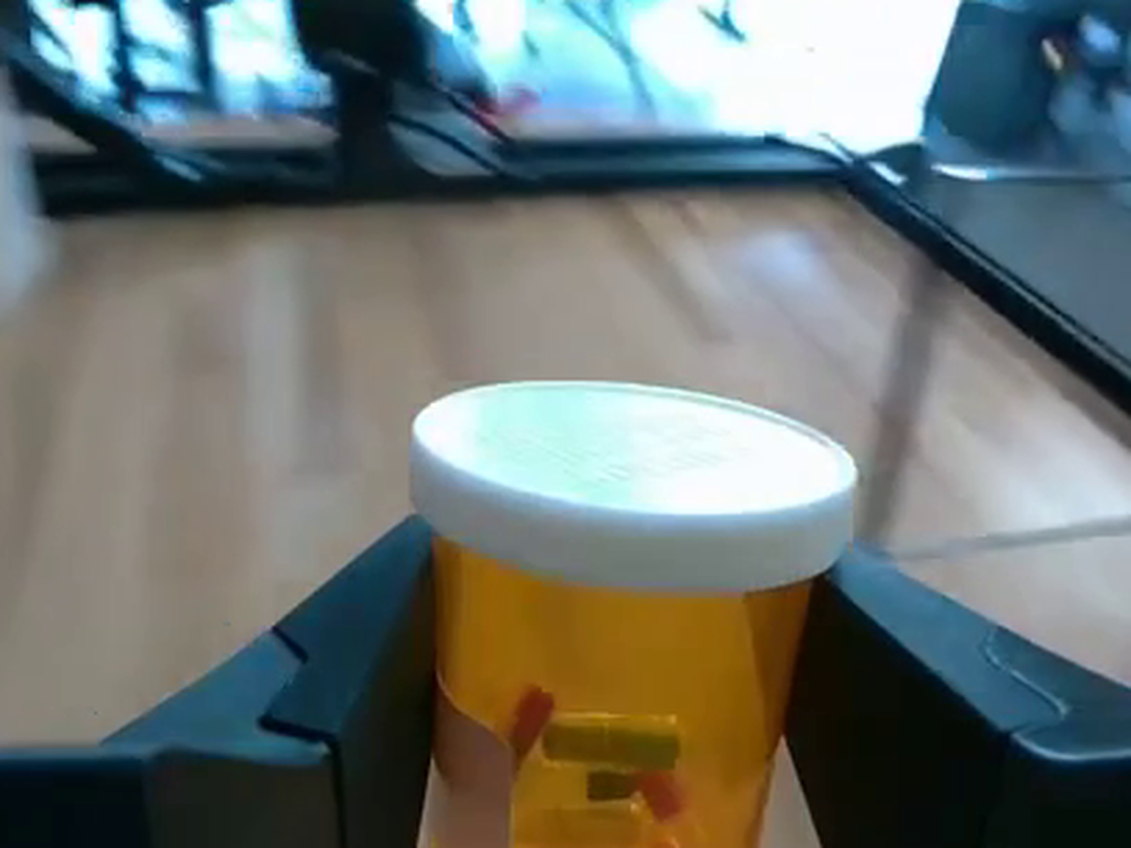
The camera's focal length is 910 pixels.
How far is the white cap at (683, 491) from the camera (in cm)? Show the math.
Actual span ~ 4.0 cm
Endpoints: (412, 464), (849, 508)
Apparent span = sqrt((849 - 412)**2 + (508 - 464)**2) = 439 px
Depth = focal length * actual span / apparent span = 910 * 4.0 / 439 = 8.3 cm
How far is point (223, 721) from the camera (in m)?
0.06
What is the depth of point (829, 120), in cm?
78.8
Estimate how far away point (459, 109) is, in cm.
64.7
